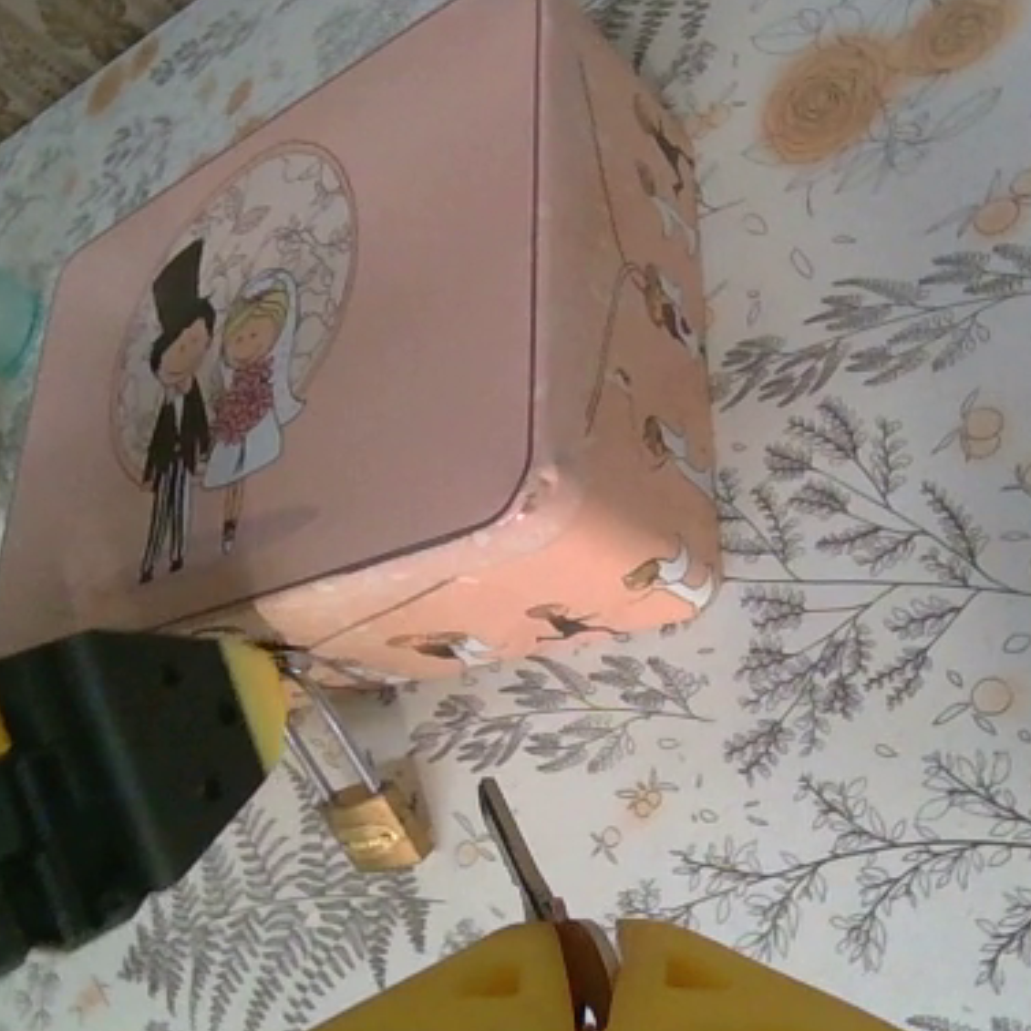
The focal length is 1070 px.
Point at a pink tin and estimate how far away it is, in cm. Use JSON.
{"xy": [373, 408], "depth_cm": 27.7}
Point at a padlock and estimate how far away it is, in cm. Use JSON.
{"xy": [378, 813], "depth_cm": 32.3}
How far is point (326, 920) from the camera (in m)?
0.350
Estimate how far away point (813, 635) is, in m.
0.279
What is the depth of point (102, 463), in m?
0.352
